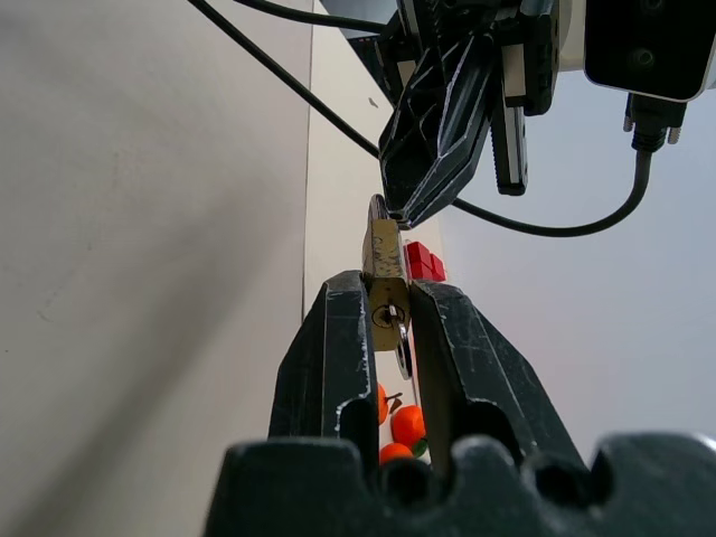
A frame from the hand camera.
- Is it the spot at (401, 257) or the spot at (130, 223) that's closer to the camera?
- The spot at (401, 257)
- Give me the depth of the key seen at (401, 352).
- Approx. 10cm
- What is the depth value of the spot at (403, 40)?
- Approx. 14cm
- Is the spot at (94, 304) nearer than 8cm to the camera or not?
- No
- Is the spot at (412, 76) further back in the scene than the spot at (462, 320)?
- Yes
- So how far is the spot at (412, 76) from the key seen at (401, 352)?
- Approx. 8cm
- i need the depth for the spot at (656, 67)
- Approx. 14cm
